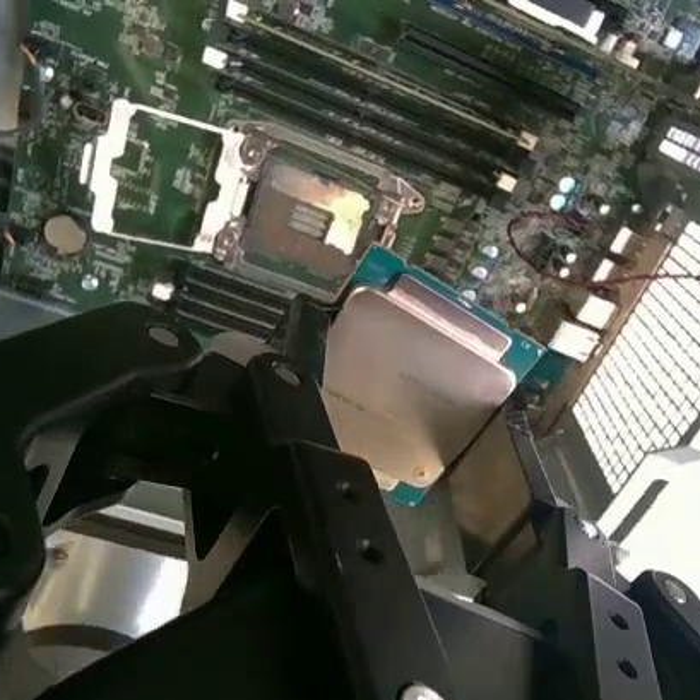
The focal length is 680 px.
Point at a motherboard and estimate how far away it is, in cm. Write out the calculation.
Location: (221, 153)
Edges: (16, 171), (644, 171)
Size in pixels = 644 - 16 = 628 px
True size ~ 31.3 cm
Distance = focal length * true size / size in pixels = 680 * 31.3 / 628 = 33.9 cm
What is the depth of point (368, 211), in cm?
34.2
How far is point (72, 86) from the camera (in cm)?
31.1
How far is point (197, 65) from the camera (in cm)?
30.8
